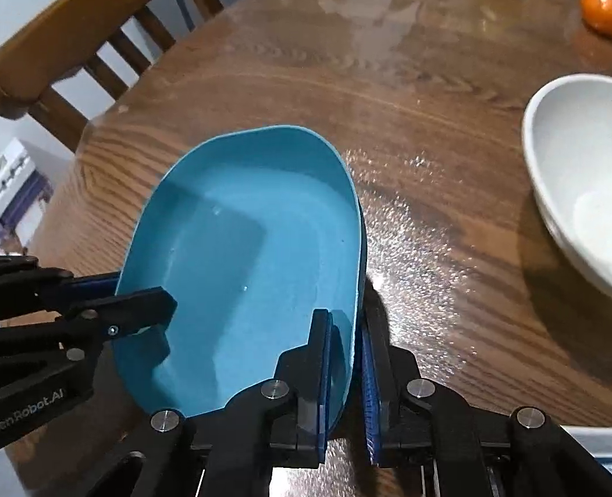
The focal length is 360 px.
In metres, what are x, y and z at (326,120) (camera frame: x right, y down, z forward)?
(0.013, -0.088, 0.235)

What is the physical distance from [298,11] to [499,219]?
12.40 inches

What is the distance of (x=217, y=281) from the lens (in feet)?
0.550

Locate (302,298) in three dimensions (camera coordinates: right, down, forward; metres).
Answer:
(-0.001, 0.020, 0.144)

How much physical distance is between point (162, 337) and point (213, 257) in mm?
48

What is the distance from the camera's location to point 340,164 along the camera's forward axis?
13.9 centimetres

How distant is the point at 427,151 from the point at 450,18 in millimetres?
190

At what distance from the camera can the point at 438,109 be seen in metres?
0.218

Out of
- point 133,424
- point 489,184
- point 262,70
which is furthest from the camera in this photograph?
point 262,70

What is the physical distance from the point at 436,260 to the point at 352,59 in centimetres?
19.1

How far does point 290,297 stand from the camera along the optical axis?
0.148 meters

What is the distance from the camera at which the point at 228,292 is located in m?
0.163

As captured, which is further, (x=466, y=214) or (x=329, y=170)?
(x=466, y=214)

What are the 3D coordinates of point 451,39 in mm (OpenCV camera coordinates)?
(124, -183, 257)

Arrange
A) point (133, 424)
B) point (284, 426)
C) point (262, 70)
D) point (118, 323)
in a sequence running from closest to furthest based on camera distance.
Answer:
point (284, 426) < point (118, 323) < point (133, 424) < point (262, 70)

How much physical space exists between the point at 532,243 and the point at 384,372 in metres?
0.129

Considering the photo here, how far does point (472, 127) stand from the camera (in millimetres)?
205

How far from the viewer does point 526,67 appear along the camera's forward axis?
22.4 cm

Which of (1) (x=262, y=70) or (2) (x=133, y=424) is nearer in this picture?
(2) (x=133, y=424)

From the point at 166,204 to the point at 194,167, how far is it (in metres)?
0.025

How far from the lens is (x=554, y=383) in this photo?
5.03 inches

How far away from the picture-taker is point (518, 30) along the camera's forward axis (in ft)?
0.821

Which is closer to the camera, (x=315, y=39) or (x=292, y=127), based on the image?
(x=292, y=127)
